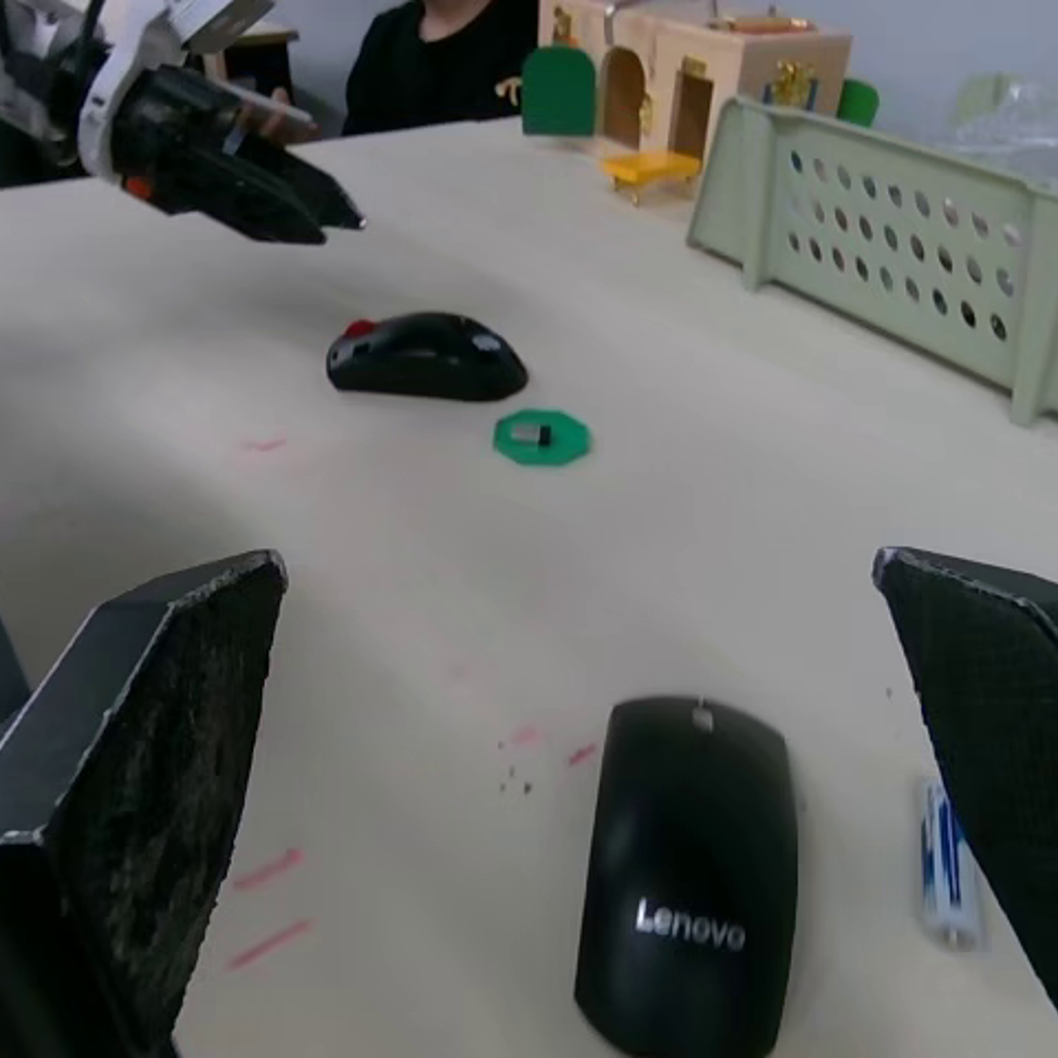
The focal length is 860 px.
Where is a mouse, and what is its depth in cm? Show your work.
Location: (691, 869)
Edge pixels: (589, 868), (797, 891)
Size in pixels = sqrt((797 - 589)^2 + (891 - 868)^2) = 209 px
Actual size ≈ 5.3 cm
Distance = focal length * actual size / size in pixels = 860 * 5.3 / 209 = 21.8 cm
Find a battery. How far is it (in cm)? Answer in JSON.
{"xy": [951, 913], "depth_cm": 22.4}
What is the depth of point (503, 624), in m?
0.318
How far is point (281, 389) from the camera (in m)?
0.455
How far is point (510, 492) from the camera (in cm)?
38.3
